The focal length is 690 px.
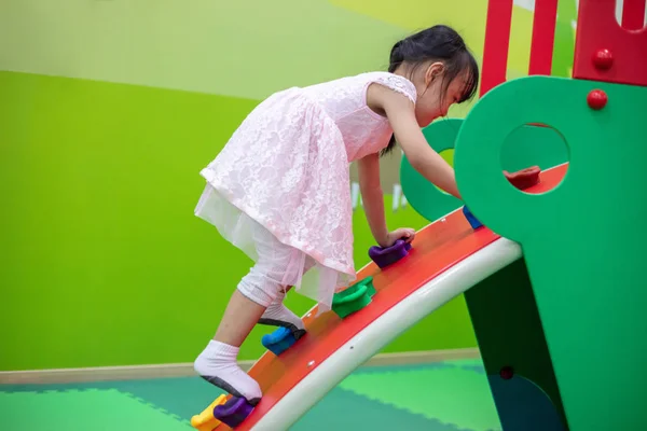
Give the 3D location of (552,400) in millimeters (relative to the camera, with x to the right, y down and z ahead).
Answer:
(432, 349, 1310)

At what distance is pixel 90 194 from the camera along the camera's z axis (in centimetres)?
184

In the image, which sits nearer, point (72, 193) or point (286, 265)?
point (286, 265)

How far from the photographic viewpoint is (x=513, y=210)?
92cm

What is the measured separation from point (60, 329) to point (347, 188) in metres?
1.07

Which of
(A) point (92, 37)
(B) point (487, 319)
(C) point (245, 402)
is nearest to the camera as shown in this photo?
(C) point (245, 402)

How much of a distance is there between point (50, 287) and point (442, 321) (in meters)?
1.21

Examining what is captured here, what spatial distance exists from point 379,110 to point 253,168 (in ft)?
0.81

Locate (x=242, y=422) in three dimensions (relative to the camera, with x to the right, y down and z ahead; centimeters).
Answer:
(-12, 31, 103)

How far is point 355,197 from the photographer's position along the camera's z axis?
211cm

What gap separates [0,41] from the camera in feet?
5.66

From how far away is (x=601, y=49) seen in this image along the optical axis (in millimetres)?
942

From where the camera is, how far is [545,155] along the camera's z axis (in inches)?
55.5

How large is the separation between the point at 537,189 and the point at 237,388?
55 centimetres

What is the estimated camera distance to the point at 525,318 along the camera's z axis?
131cm

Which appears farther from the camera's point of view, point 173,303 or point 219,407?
point 173,303

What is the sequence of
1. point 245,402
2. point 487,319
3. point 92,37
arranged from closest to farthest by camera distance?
point 245,402 → point 487,319 → point 92,37

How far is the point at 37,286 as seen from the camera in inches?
70.8

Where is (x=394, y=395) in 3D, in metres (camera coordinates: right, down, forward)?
(0.19, 0.47, 1.82)

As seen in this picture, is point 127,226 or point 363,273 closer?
point 363,273

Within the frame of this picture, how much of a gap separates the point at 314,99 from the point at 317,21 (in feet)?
3.15

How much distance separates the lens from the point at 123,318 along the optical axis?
74.0 inches

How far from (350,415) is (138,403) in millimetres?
510
